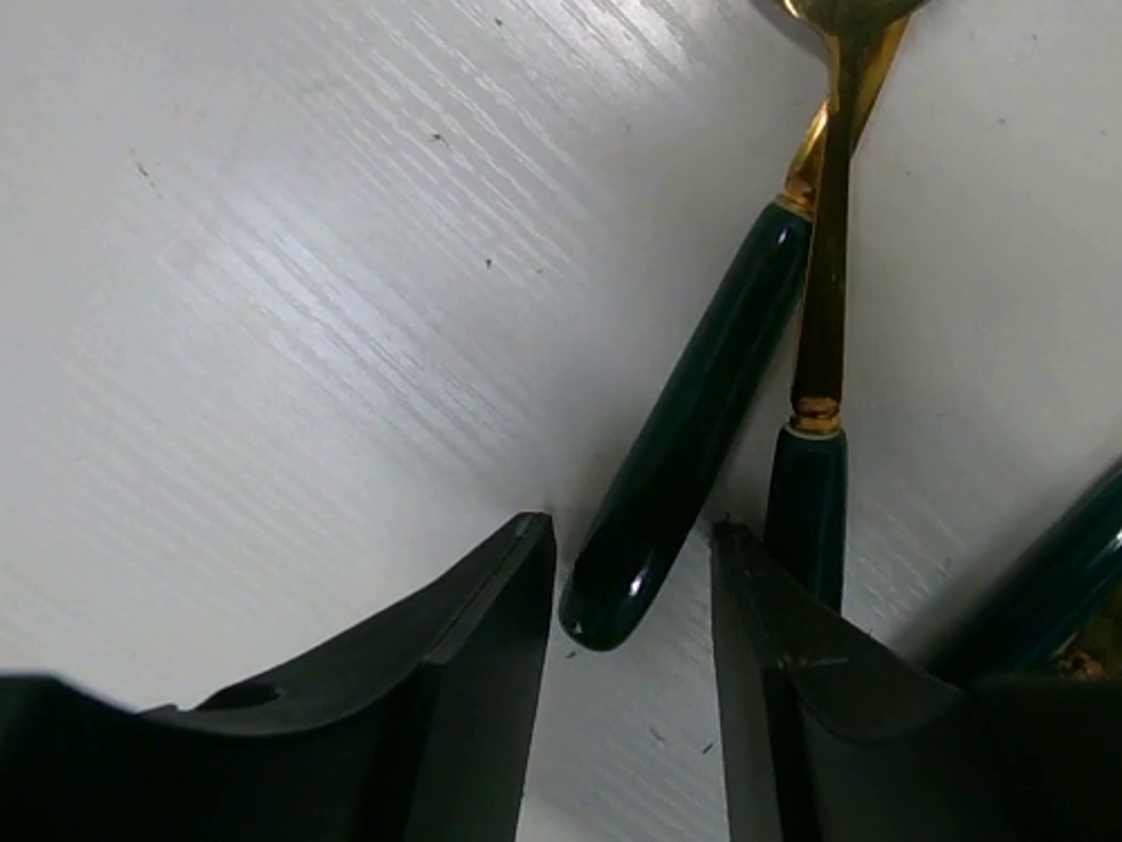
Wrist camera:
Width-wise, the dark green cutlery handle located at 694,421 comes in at 1.4 centimetres.
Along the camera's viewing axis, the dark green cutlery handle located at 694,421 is 13.9 centimetres out.
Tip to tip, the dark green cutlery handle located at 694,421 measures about 8.0 centimetres.
